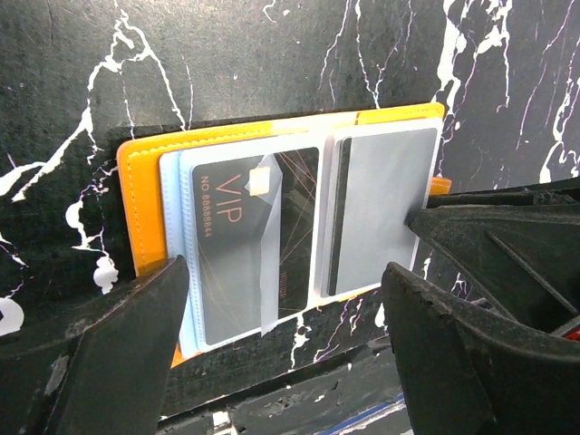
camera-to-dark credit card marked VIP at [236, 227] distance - 15.6 centimeters
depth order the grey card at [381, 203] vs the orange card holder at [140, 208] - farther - the grey card
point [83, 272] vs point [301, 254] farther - point [301, 254]
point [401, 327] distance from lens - 12.4 centimeters
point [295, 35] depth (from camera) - 14.6 centimeters
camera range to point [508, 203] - 19.5 centimeters
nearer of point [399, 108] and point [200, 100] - point [200, 100]
